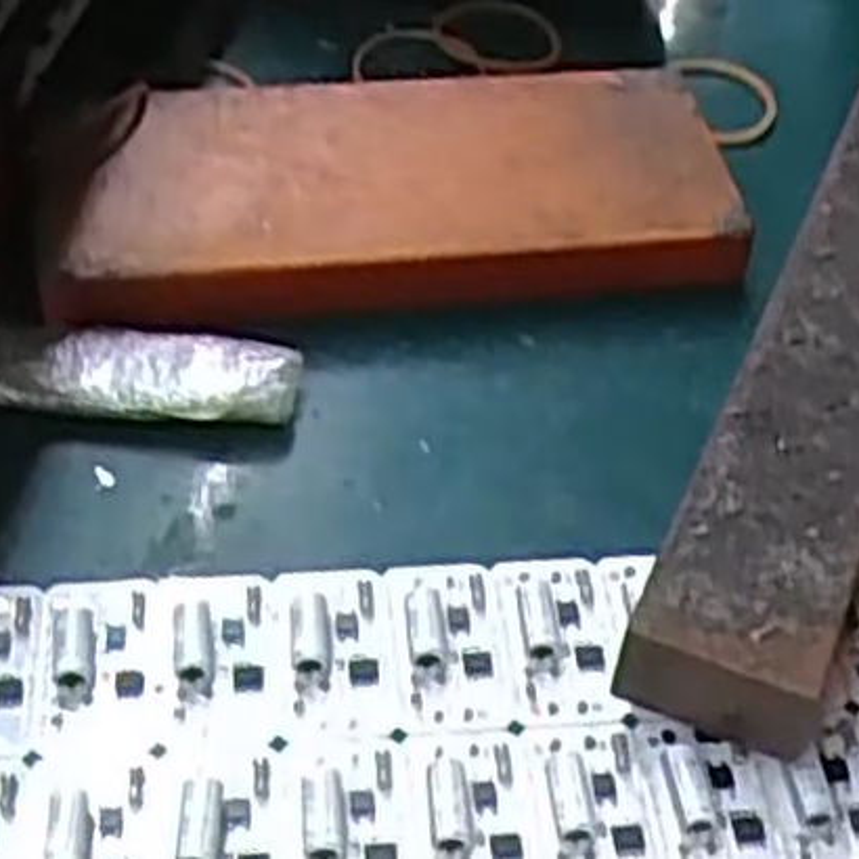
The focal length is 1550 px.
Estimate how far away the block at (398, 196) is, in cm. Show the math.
Opposite edges: (39, 209), (738, 187)
True size ≈ 15.3 cm
Apparent size = √((738 - 39)² + (209 - 187)²) = 699 px
Distance = focal length · true size / apparent size = 1550 · 15.3 / 699 = 33.9 cm
